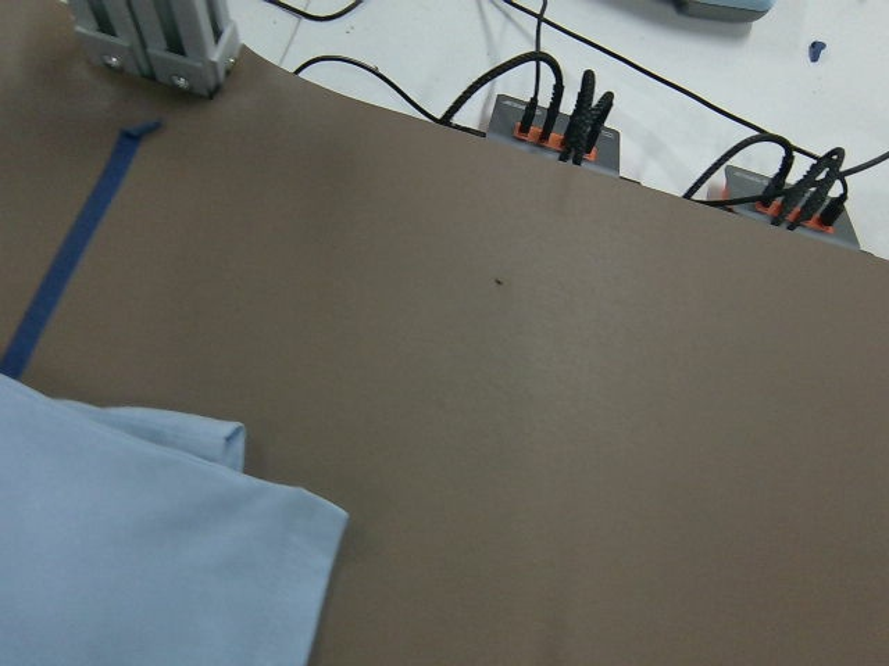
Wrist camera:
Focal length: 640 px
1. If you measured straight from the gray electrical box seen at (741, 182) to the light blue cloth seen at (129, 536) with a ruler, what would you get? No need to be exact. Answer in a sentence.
It's about 439 mm.
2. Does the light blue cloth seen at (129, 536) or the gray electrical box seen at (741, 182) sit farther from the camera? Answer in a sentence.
It would be the gray electrical box.
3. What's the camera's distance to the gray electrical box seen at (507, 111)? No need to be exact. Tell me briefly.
Close to 452 mm.
